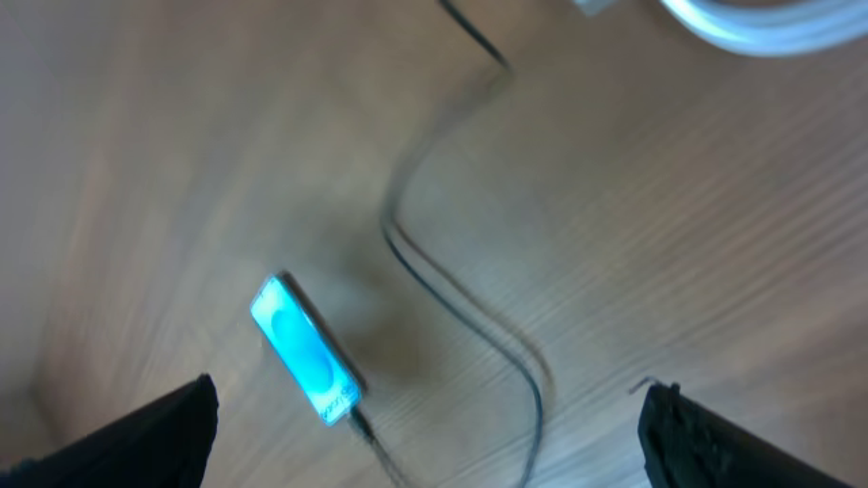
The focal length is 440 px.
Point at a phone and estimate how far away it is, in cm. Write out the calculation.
Position in the image: (285, 313)
Edge pixels: (264, 284), (349, 410)
Size in pixels = sqrt((349 - 264)**2 + (410 - 284)**2) = 152 px
Physical size ~ 14.7 cm
Depth = focal length * physical size / size in pixels = 440 * 14.7 / 152 = 42.6 cm
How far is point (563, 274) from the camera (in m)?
0.29
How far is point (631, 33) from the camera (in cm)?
24.6
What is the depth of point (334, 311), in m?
0.40
